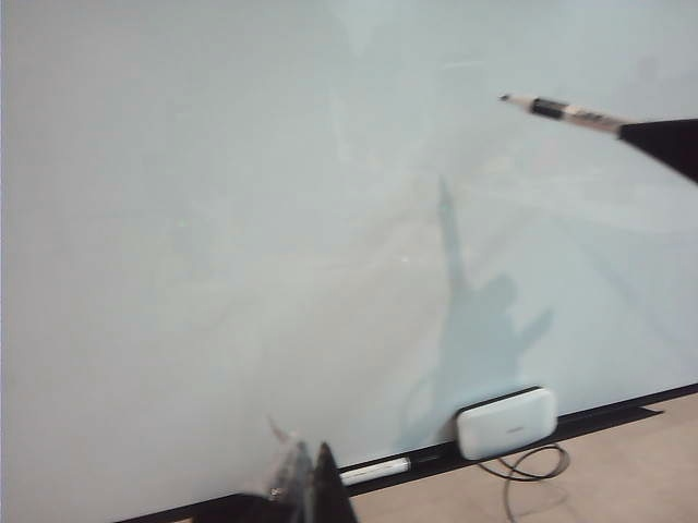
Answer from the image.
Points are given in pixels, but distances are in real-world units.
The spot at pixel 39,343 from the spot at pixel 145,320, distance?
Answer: The distance is about 9.1 cm.
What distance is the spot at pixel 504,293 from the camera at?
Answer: Roughly 57.7 cm from the viewpoint.
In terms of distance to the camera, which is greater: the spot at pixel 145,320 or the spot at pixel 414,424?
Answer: I think the spot at pixel 414,424.
